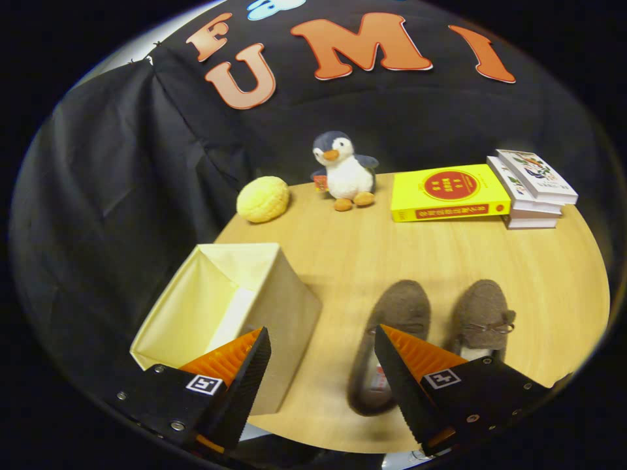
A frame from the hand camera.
Do you think the spot at pixel (353, 315) or the spot at pixel (317, 256) is closer to the camera? The spot at pixel (353, 315)
how far away is the spot at pixel (416, 219) from the camera in this shot
Measure in cm. 43.1 centimeters
What is the range offset of the spot at pixel (361, 177) behind the spot at pixel (460, 267) in cm? 19.9 centimeters
In terms of distance from the camera, does the spot at pixel (294, 211) exceed the spot at pixel (343, 376)? (Y/N) Y
how far away is the spot at pixel (361, 177) from the spot at pixel (317, 256)
Measure in cm. 24.9 centimeters
